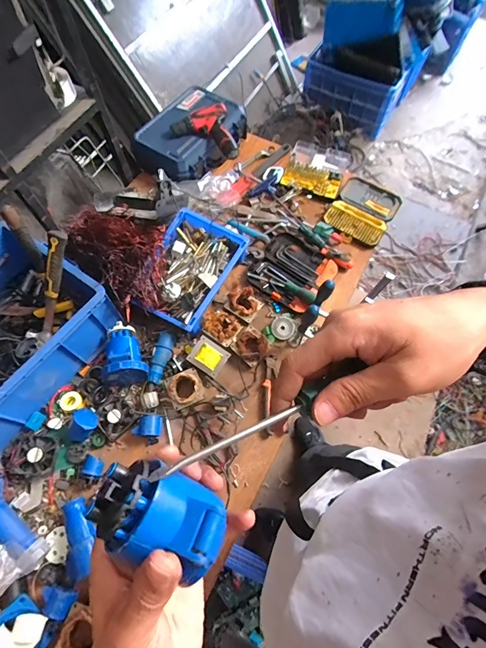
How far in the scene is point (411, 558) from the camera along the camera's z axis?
1.004ft

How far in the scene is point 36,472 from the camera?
74.9 cm

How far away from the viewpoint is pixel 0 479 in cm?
72.9

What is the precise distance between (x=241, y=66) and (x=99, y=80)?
947 mm

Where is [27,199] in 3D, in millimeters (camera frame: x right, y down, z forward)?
(-624, -360, 988)

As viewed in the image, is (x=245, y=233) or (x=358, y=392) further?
(x=245, y=233)

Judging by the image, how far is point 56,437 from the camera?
2.568 ft

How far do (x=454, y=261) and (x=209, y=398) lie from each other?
6.445 ft

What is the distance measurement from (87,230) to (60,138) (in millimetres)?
431

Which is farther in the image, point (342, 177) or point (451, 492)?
point (342, 177)

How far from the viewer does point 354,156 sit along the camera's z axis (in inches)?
97.17

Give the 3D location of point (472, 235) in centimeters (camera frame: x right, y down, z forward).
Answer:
(154.8, -59.6, 229.9)

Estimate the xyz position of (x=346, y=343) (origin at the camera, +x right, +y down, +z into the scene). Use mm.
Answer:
(60, 12, 197)

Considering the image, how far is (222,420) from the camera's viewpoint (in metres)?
0.836

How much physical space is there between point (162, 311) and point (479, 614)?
0.769 m

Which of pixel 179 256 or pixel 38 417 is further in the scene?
pixel 179 256

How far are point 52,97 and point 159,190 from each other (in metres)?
0.408

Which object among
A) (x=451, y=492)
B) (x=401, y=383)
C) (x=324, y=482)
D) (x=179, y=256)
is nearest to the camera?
(x=401, y=383)

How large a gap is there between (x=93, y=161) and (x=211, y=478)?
1.584m

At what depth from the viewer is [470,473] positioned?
342mm

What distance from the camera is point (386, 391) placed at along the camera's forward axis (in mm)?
192

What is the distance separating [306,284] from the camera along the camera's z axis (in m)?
0.992

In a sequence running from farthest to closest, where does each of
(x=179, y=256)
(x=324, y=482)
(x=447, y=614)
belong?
(x=179, y=256) > (x=324, y=482) > (x=447, y=614)
